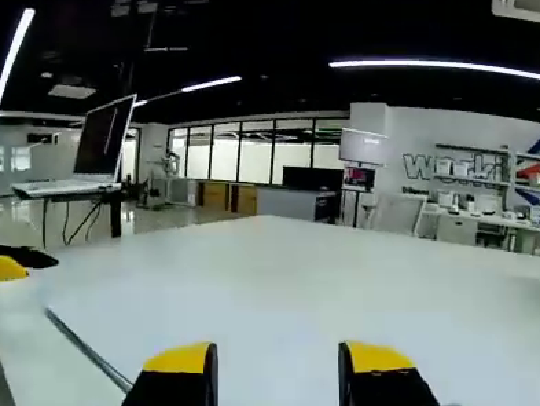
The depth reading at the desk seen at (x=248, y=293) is 44 centimetres.
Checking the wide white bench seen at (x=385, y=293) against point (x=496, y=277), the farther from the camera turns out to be point (x=496, y=277).
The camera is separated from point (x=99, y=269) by 48 centimetres.
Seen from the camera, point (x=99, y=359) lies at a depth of 21 centimetres.
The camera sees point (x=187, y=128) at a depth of 568 centimetres.
